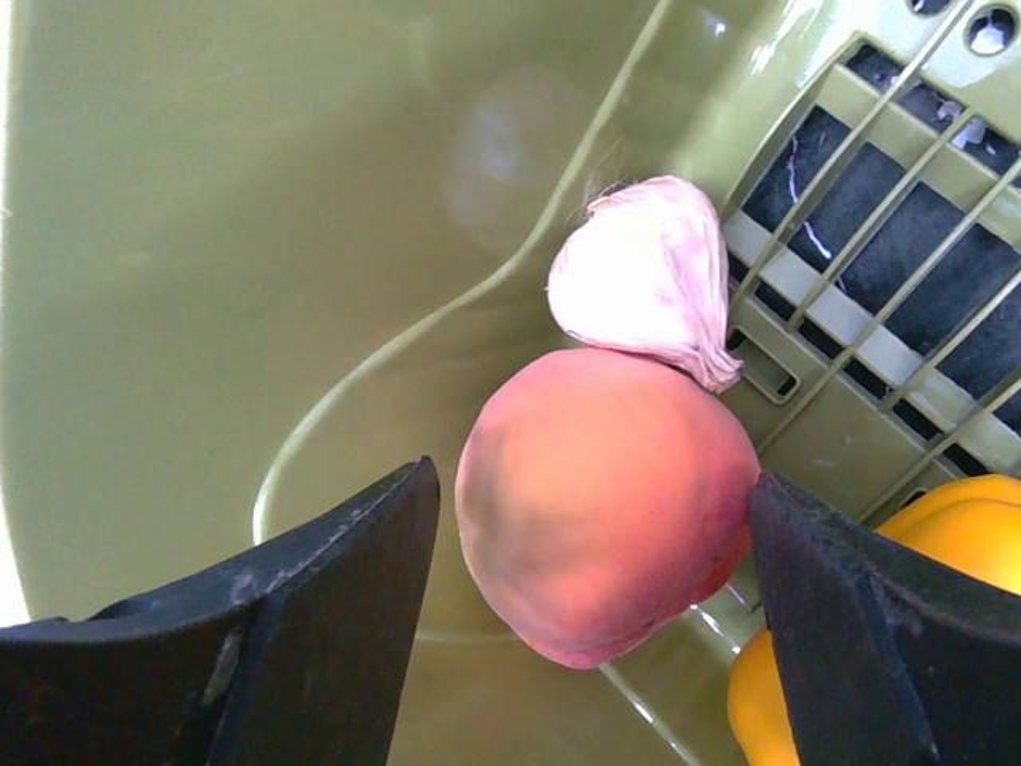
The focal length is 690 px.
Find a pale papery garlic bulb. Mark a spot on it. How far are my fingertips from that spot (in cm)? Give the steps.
Where the fingertips would meet: at (591, 477), depth: about 14.9 cm
Pale papery garlic bulb: at (638, 302), depth: about 15.5 cm
Ahead = object depth - fingertip depth = 15.5 - 14.9 = 0.6 cm
Right of the fingertips: about 1.1 cm
Down from the fingertips: about -3.8 cm
Straight-line distance = sqrt(ahead^2 + right^2 + down^2) = sqrt(0.6^2 + 1.1^2 + (-3.8)^2) = 4.0 cm
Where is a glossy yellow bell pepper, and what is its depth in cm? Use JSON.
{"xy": [986, 525], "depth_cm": 12.4}
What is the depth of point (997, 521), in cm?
12.4
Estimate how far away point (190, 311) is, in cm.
11.2
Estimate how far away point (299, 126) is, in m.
0.105
